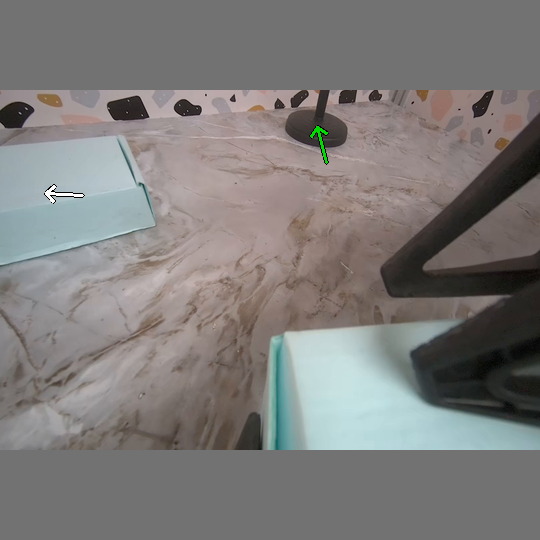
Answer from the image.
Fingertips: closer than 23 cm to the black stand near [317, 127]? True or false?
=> False
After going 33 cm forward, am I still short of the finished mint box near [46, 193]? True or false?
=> False
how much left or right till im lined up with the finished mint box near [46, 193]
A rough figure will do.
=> It's 19 cm to the left.
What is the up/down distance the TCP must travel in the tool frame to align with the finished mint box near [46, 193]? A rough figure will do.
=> Offset is 8 cm up.
